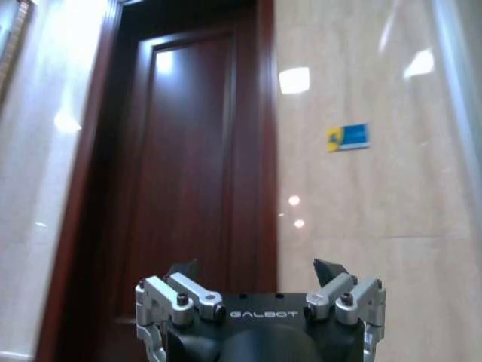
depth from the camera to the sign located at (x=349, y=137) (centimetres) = 77.6
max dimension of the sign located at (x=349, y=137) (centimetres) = 12.4
